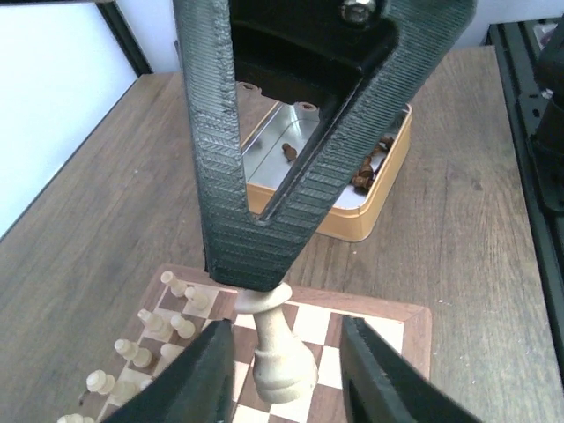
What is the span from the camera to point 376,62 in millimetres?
79

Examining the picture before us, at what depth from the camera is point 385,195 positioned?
1.311 ft

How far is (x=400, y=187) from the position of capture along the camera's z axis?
416 mm

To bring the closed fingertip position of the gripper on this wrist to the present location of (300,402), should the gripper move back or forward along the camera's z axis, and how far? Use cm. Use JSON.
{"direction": "forward", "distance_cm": 17.6}

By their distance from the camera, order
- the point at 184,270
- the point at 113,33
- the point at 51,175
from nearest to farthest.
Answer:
the point at 184,270 < the point at 51,175 < the point at 113,33

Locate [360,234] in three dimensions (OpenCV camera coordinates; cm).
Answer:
(8.1, 2.2, 37.2)

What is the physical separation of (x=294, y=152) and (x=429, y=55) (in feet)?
1.353

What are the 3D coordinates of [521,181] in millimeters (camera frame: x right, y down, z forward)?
(266, -37, 386)

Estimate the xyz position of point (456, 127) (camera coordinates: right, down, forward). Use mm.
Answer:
(228, -116, 457)

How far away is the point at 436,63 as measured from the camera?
0.241 ft

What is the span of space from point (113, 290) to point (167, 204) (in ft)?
0.450

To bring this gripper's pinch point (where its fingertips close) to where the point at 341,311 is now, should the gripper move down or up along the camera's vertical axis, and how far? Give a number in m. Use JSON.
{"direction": "down", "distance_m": 0.052}

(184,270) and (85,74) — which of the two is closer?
(184,270)

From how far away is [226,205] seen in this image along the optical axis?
0.236 ft

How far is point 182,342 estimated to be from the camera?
326mm

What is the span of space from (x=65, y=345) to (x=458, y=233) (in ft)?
1.466

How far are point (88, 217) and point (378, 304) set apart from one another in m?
0.437

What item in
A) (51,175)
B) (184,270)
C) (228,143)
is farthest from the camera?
(51,175)

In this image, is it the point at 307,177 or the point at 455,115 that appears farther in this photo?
the point at 455,115

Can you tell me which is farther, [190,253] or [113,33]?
[113,33]

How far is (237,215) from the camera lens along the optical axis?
2.86 inches

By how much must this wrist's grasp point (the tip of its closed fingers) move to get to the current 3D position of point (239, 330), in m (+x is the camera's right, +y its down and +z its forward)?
(-0.044, 0.073, 0.225)

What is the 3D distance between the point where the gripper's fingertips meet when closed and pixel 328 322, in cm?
22.3

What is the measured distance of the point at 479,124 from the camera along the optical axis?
45.0cm

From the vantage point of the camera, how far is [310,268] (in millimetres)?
374

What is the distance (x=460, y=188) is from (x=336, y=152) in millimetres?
373
